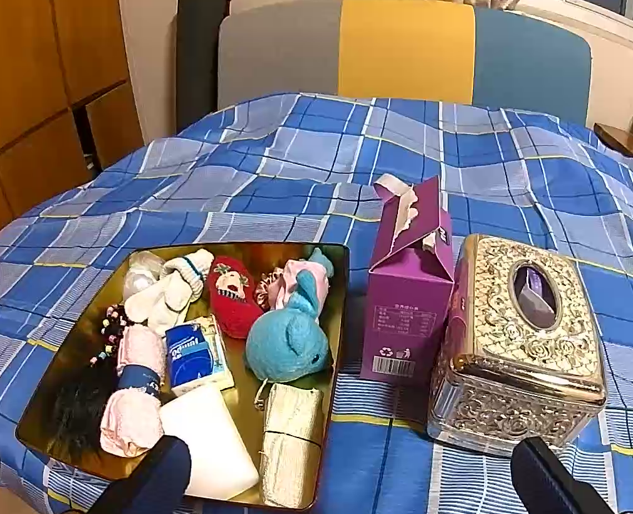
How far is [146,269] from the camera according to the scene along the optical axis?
0.415 meters

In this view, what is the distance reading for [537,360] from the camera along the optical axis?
0.206 metres

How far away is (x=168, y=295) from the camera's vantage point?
14.87 inches

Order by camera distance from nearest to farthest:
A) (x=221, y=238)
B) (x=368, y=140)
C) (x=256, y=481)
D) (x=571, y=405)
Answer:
(x=571, y=405) < (x=256, y=481) < (x=221, y=238) < (x=368, y=140)

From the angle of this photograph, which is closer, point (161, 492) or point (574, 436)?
point (161, 492)

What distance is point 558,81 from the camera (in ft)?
2.922

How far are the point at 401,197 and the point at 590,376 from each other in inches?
7.80

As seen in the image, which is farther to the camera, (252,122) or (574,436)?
(252,122)

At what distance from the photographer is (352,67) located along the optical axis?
100.3cm

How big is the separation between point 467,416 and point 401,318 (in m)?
0.085

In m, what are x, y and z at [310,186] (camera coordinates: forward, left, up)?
(0.636, 0.011, 0.118)

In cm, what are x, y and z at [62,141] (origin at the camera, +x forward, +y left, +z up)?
(103.9, 83.8, 41.9)

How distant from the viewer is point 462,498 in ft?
0.717

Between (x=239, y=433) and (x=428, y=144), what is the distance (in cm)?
71.9

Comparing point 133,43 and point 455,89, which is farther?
point 133,43

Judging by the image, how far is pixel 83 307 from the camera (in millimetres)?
450

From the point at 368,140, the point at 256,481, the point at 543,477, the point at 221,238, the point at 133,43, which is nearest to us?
the point at 543,477

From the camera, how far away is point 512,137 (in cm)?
77.2

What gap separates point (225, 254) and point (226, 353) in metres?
0.125

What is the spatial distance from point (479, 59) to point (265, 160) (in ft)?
2.259

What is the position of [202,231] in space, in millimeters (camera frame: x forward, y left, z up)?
(552, 168, 41)

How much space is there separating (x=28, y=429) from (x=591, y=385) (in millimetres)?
451

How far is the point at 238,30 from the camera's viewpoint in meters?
1.038
